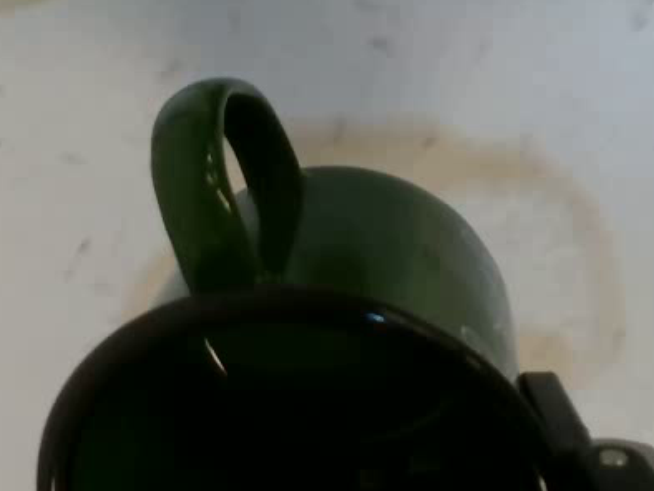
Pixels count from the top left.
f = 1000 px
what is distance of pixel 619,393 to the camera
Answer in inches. 13.2
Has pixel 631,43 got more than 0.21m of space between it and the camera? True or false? true
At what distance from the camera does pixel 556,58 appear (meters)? 0.320
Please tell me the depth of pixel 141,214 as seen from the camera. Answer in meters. 0.349
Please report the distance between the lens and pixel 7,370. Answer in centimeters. 36.5
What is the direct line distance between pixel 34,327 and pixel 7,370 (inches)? 0.8
